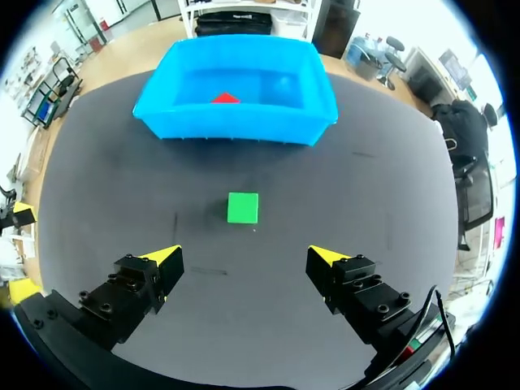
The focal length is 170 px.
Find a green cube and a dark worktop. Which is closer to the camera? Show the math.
Green cube: at (242, 207), depth ≈ 17.0 cm
Dark worktop: at (366, 196), depth ≈ 20.2 cm
Compare the depths: 17.0 < 20.2
Answer: green cube
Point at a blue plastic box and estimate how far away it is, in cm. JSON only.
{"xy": [236, 125], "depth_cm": 18.4}
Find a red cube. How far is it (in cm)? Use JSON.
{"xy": [225, 97], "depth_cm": 19.6}
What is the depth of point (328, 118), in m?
0.15
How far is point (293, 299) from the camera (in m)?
0.17
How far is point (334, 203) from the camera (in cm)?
20.0
